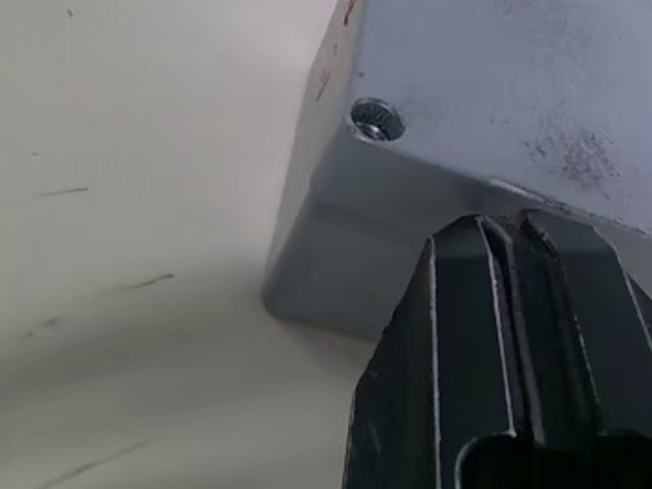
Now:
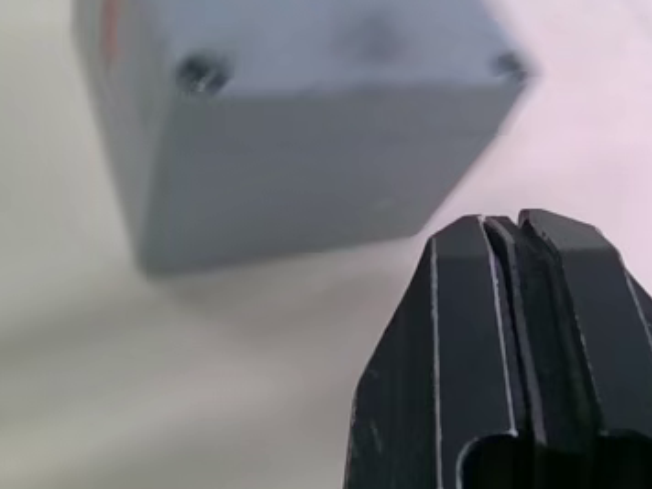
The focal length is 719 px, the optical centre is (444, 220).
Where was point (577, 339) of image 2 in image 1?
on the gripper
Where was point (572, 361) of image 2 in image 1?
on the gripper
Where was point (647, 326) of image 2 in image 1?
on the gripper
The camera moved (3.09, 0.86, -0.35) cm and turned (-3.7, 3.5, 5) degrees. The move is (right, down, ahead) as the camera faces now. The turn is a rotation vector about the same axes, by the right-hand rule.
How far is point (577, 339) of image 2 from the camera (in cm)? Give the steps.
In image 1: it moves with the camera, so can't triangulate
Depth: about 6.6 cm
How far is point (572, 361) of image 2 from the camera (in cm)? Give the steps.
In image 1: it moves with the camera, so can't triangulate
Depth: about 6.5 cm
